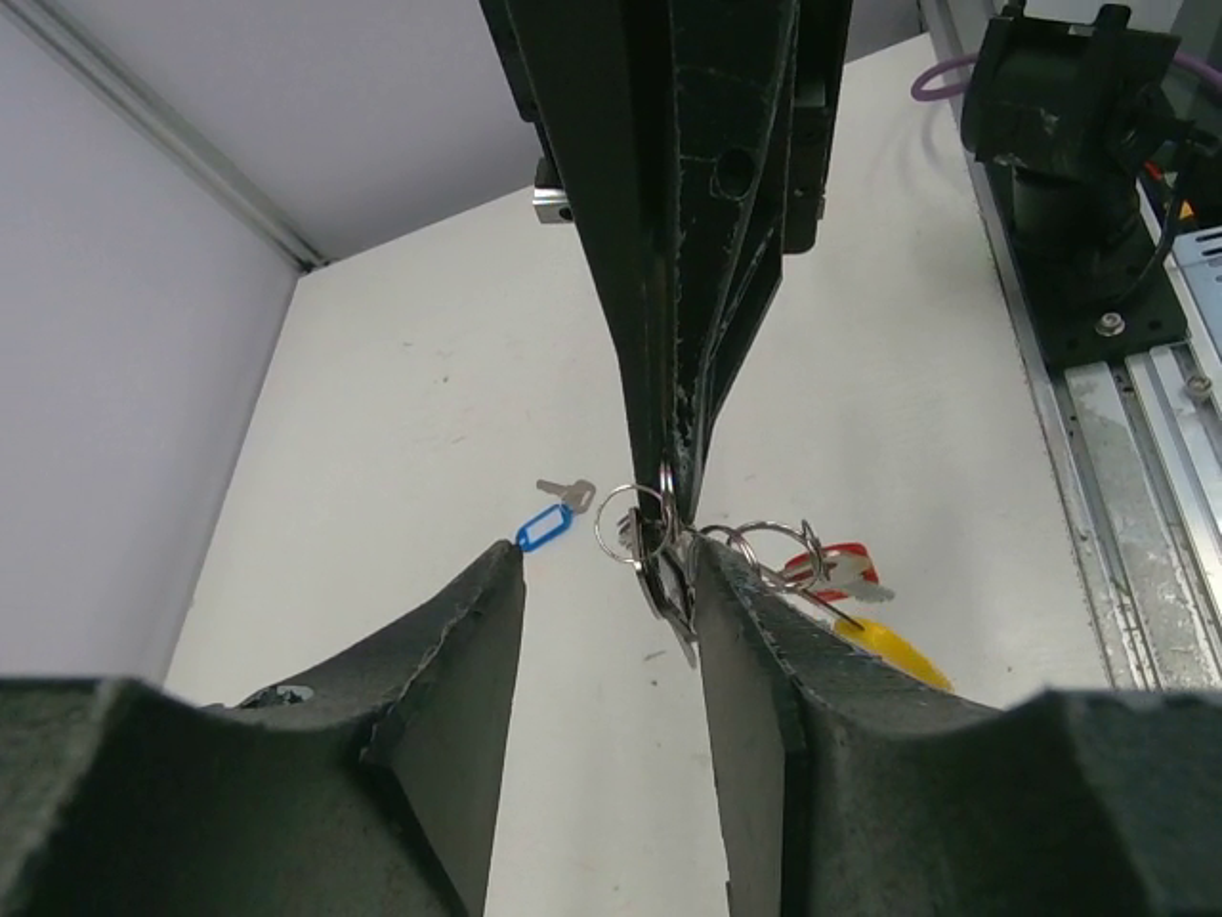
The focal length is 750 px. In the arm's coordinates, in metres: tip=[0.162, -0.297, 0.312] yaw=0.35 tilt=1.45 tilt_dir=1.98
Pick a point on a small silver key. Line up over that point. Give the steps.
Small silver key: pixel (575, 495)
Where the gripper would land: (881, 785)
Offset right in the picture ~ -0.178 m
Offset up in the picture ~ 0.204 m
Picture right, in the arm's axes = (cos(yaw), sin(yaw)) = (cos(0.35), sin(0.35)) = (0.939, 0.343)
Picture up, in the arm's axes = (-sin(yaw), cos(yaw)) = (-0.343, 0.939)
Move = offset right * picture right + offset up * picture up = -0.178 * (0.939, 0.343) + 0.204 * (-0.343, 0.939) = (-0.237, 0.131) m
Goal = tip + move = (0.162, -0.297) + (-0.237, 0.131) = (-0.075, -0.166) m
Distance to move = sqrt((-0.237)**2 + 0.131**2) = 0.271 m
Lined up before moving (within 0.02 m)? 0.271 >= 0.02, so no
